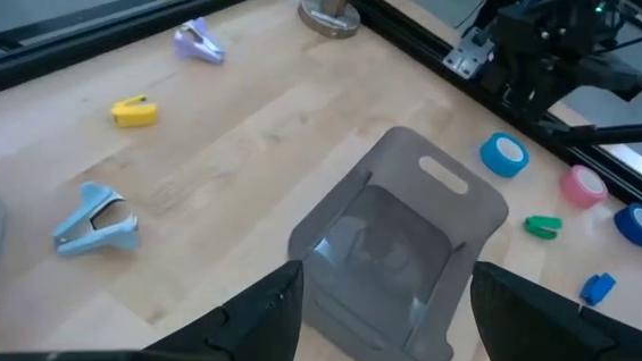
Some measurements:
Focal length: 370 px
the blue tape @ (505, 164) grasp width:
6.0 centimetres
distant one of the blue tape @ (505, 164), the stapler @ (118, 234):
the blue tape
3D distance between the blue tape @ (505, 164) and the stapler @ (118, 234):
45.0 centimetres
